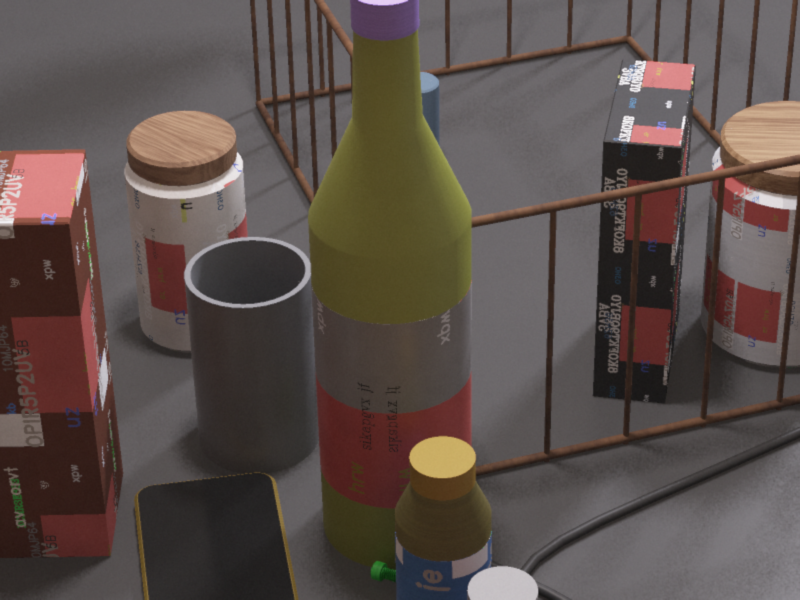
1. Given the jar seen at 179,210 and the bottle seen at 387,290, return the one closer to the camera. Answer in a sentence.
Checking the jar seen at 179,210 against the bottle seen at 387,290, the one with less depth is the bottle.
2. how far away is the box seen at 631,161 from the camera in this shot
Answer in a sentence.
Seen from the camera, the box seen at 631,161 lies at a depth of 109.5 centimetres.
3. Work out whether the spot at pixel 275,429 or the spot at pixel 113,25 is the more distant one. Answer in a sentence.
Between the spot at pixel 113,25 and the spot at pixel 275,429, the one that lies farther from the camera is the spot at pixel 113,25.
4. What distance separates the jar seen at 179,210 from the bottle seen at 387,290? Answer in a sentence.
A straight line from the jar seen at 179,210 to the bottle seen at 387,290 would be 22.5 centimetres long.
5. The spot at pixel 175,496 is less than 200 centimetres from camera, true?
Yep
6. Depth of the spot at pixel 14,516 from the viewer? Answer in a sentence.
Looking through the camera, the spot at pixel 14,516 is about 106.7 centimetres away.
